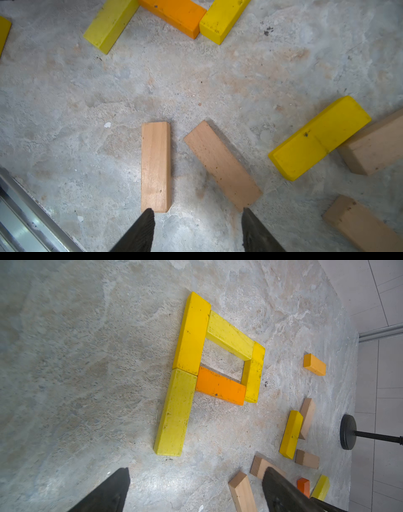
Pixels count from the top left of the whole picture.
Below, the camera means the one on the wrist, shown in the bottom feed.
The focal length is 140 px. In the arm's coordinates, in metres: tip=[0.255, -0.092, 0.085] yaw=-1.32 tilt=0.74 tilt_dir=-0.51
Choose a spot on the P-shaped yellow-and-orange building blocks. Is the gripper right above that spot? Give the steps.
P-shaped yellow-and-orange building blocks: pixel (220, 386)
Where the gripper would land: (165, 447)
Gap right in the picture ≈ 0.073 m
Gap up in the picture ≈ 0.061 m
Picture right, in the arm's axes = (cos(yaw), sin(yaw)) = (cos(-1.32), sin(-1.32)) = (0.248, -0.969)
Picture up, in the arm's axes = (-sin(yaw), cos(yaw)) = (0.969, 0.248)
Move = gap right × picture right + gap up × picture up = 0.073 × (0.248, -0.969) + 0.061 × (0.969, 0.248) = (0.077, -0.056) m
Target = tip + move = (0.255, -0.092) + (0.077, -0.056) = (0.332, -0.148) m
Length of the move = √(0.077² + (-0.056)²) = 0.095 m
Lined up (within 0.02 m)? 0.095 ≥ 0.02, so no
